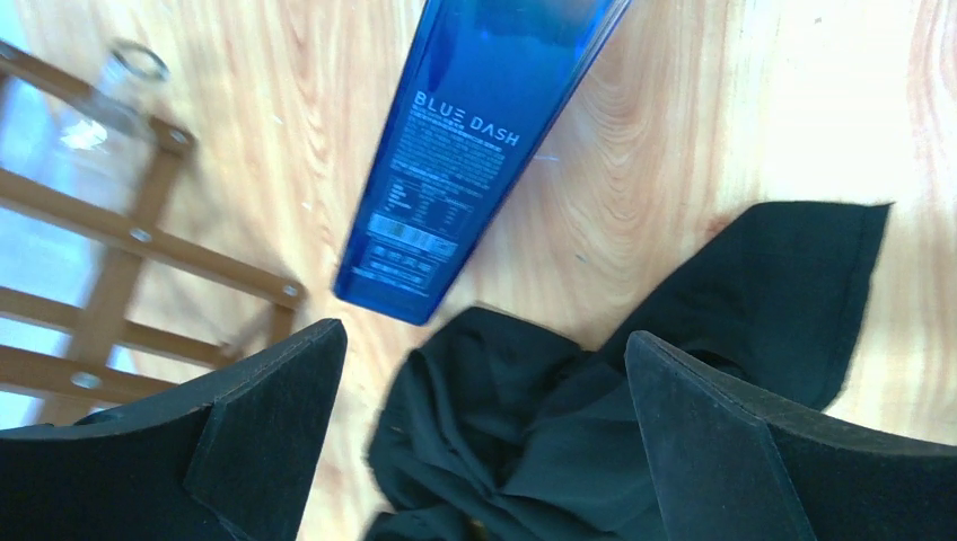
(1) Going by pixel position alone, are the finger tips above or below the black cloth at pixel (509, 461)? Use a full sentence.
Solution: The finger tips appear above the black cloth at pixel (509, 461) in the frame.
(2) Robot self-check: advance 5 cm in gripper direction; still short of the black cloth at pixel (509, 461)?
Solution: No.
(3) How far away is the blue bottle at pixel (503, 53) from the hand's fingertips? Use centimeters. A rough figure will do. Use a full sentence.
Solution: Right now, the blue bottle is 9 cm from the gripper tips.
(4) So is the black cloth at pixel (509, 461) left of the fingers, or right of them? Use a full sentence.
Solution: From the hand's current position, the black cloth at pixel (509, 461) is to the right.
